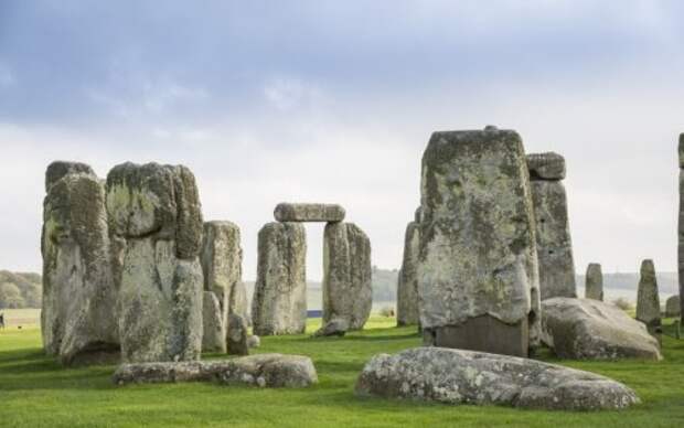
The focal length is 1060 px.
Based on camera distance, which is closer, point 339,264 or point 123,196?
point 123,196

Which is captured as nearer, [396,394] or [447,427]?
[447,427]

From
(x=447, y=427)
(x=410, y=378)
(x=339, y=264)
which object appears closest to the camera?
(x=447, y=427)

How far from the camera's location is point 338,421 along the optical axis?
35.3 feet

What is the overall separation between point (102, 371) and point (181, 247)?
2.37 metres

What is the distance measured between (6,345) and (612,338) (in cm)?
1524

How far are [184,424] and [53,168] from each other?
12.4 meters

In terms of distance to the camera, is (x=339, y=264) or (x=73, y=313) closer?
(x=73, y=313)

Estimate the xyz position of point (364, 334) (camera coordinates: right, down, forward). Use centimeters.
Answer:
(59, 316, 2780)

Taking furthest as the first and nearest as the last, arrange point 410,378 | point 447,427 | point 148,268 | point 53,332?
point 53,332
point 148,268
point 410,378
point 447,427

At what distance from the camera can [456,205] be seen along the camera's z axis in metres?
16.6

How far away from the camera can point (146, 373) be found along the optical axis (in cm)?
1391

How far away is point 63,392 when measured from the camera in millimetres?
13758

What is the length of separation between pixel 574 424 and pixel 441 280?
6327mm

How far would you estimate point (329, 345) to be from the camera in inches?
912

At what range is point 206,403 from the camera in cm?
1216

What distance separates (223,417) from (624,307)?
115 ft

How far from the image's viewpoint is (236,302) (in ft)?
78.1

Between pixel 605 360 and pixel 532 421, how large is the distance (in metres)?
7.00

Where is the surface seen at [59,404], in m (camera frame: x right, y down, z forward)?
(-3.33, 2.24, 12.52)

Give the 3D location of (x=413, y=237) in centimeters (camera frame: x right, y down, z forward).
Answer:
(216, 72, 3225)

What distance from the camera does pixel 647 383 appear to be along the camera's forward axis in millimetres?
13961

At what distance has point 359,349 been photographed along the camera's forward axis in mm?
21594
